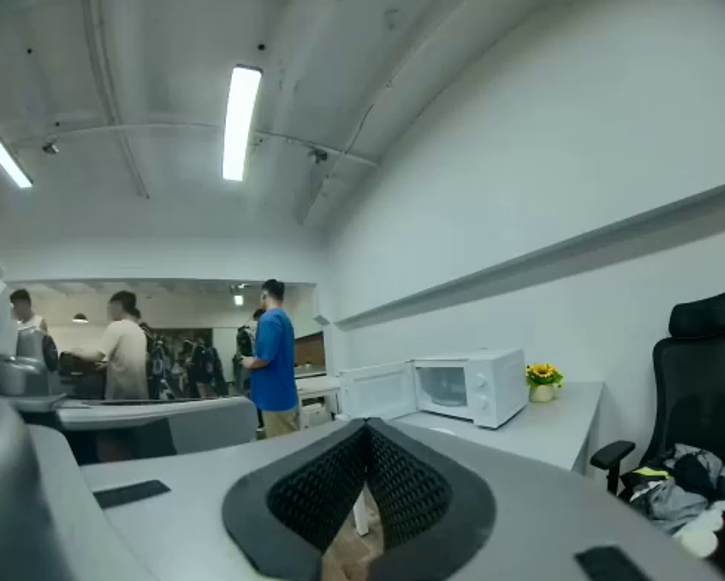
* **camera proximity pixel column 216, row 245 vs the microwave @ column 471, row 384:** microwave @ column 471, row 384
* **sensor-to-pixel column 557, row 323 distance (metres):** 1.02
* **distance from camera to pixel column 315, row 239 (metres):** 3.62
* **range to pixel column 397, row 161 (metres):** 2.11
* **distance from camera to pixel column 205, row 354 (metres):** 3.48
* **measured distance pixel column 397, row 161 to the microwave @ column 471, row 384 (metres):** 2.16
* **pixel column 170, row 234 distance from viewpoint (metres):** 2.49
